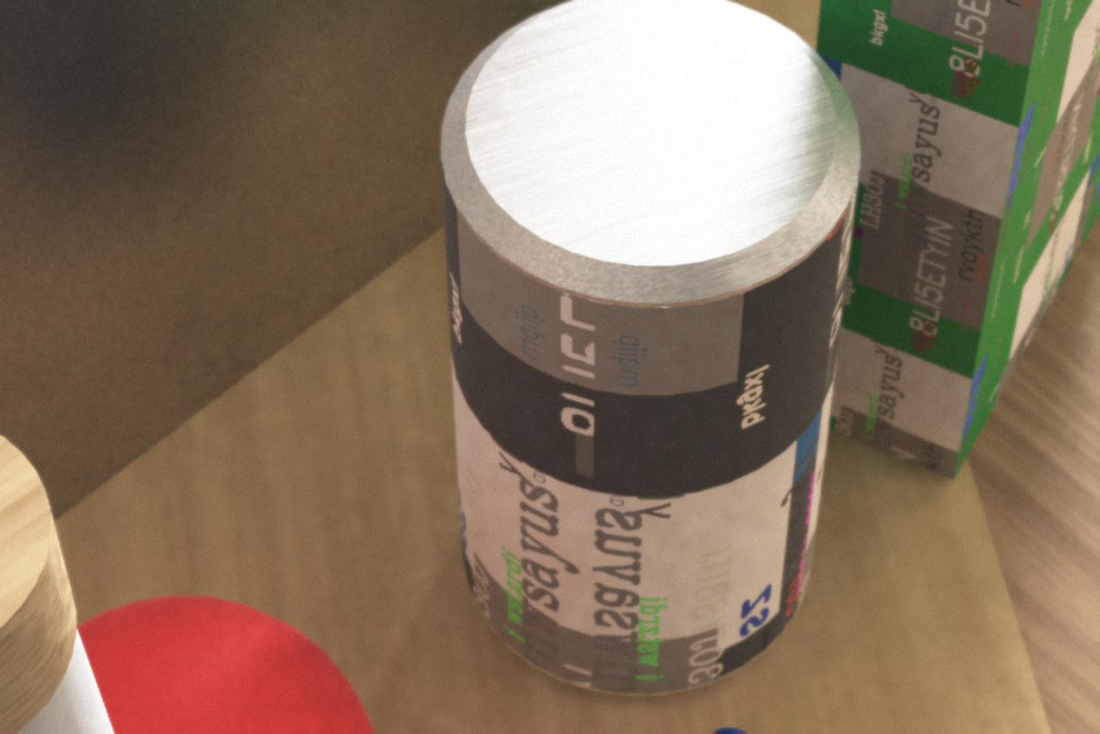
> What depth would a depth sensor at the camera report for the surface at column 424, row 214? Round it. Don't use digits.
Fifty-eight centimetres
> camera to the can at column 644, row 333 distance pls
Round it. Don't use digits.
Forty-three centimetres
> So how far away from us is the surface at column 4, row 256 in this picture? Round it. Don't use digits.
Forty-eight centimetres
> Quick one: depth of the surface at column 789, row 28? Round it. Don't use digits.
Sixty-two centimetres
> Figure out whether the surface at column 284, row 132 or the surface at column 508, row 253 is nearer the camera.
The surface at column 508, row 253
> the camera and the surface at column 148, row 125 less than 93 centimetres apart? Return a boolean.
True
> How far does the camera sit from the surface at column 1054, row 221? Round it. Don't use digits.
Fifty-four centimetres
